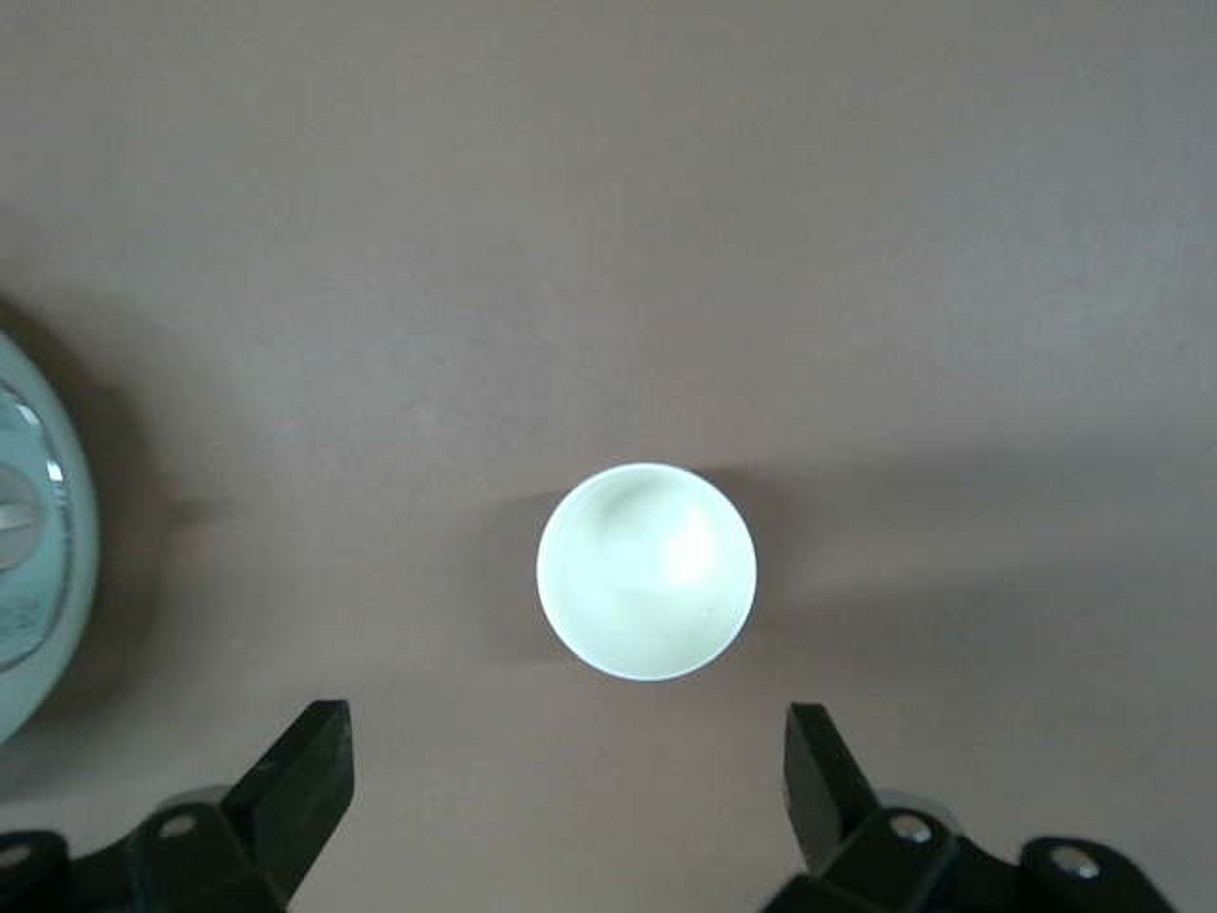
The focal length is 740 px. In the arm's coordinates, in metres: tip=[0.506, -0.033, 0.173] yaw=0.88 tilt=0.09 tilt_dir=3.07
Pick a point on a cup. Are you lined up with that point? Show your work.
Cup: at (647, 571)
Where the gripper would land: (612, 597)
Gap right in the picture ≈ 0.016 m
Gap up in the picture ≈ 0.011 m
Picture right, in the arm's axes = (cos(yaw), sin(yaw)) = (cos(0.88), sin(0.88)) = (0.637, 0.771)
Picture up, in the arm's axes = (-sin(yaw), cos(yaw)) = (-0.771, 0.637)
Move = gap right × picture right + gap up × picture up = 0.016 × (0.637, 0.771) + 0.011 × (-0.771, 0.637) = (0.002, 0.019) m
New position = tip + move = (0.506, -0.033) + (0.002, 0.019) = (0.508, -0.014) m
Length of the move = √(0.002² + 0.019²) = 0.019 m
Lined up (within 0.02 m)? 0.019 < 0.02, so yes
